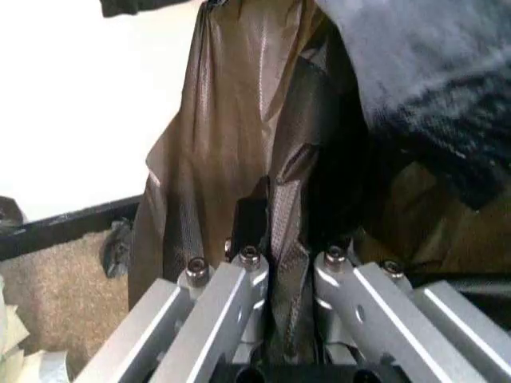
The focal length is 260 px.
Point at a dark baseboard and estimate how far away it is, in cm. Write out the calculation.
Pixel: (36, 235)
Endpoints: (66, 214), (73, 239)
Span in the image = sqrt((73 - 66)**2 + (239 - 214)**2) = 26 px
Real span ~ 4.1 cm
Distance = focal length * real span / span in the image = 260 * 4.1 / 26 = 41.0 cm
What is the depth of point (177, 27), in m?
0.295
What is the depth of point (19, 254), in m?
0.422
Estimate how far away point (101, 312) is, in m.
0.404
